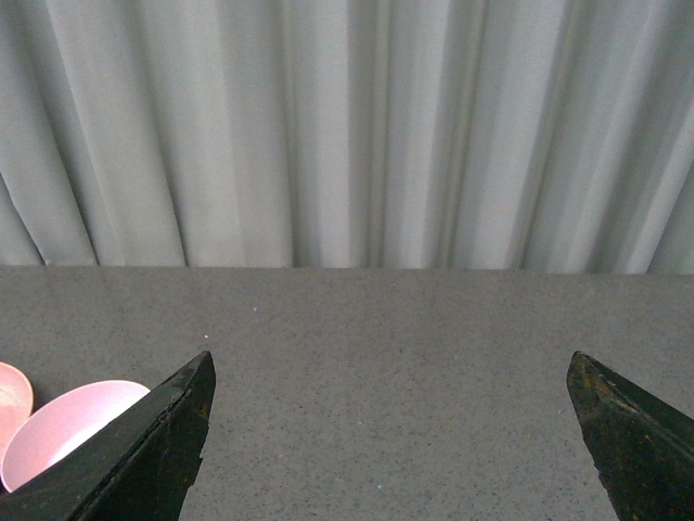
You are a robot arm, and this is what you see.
Operator: what's the side-to-side gap from the fingers to the bowl at (x=68, y=420)
(Unit: cm) Just the number. Use signs: + is right.
Robot: -27.3
Operator: what's the forward distance to the bowl at (x=68, y=420) from the fingertips along the tool axis
(Unit: cm) Just the number.
Robot: 20.1
Operator: up or down, tool frame, gripper line to the bowl at (x=68, y=420), how far
(Unit: cm) Just the number. Positive means up.
Robot: -26.1
